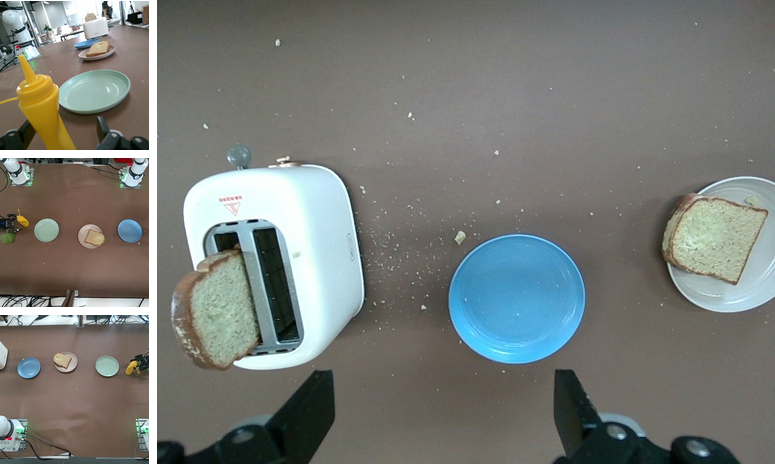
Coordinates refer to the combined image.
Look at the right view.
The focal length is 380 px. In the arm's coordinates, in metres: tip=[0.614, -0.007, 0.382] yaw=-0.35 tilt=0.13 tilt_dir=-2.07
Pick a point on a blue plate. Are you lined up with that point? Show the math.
Blue plate: pixel (516, 298)
Going straight down, the gripper lands at: (467, 222)
Error right in the picture ≈ 0.073 m
Error up in the picture ≈ -0.115 m
Picture right, in the arm's axes = (cos(yaw), sin(yaw)) = (cos(-0.35), sin(-0.35)) = (0.939, -0.343)
Picture up, in the arm's axes = (-sin(yaw), cos(yaw)) = (0.343, 0.939)
Move = error right · picture right + error up · picture up = 0.073 · (0.939, -0.343) + (-0.115) · (0.343, 0.939) = (0.029, -0.133) m
New position = tip + move = (0.614, -0.007) + (0.029, -0.133) = (0.643, -0.140) m
Distance to move = √(0.029² + (-0.133)²) = 0.136 m
Lined up (within 0.02 m)? 0.136 ≥ 0.02, so no
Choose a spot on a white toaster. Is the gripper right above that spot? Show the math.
White toaster: pixel (321, 242)
Going straight down, the gripper lands at: (467, 222)
Error right in the picture ≈ -0.160 m
Error up in the picture ≈ 0.003 m
Picture right, in the arm's axes = (cos(yaw), sin(yaw)) = (cos(-0.35), sin(-0.35)) = (0.939, -0.343)
Picture up, in the arm's axes = (-sin(yaw), cos(yaw)) = (0.343, 0.939)
Move = error right · picture right + error up · picture up = -0.160 · (0.939, -0.343) + 0.003 · (0.343, 0.939) = (-0.149, 0.058) m
New position = tip + move = (0.614, -0.007) + (-0.149, 0.058) = (0.465, 0.051) m
Distance to move = √((-0.149)² + 0.058²) = 0.160 m
Lined up (within 0.02 m)? 0.160 ≥ 0.02, so no
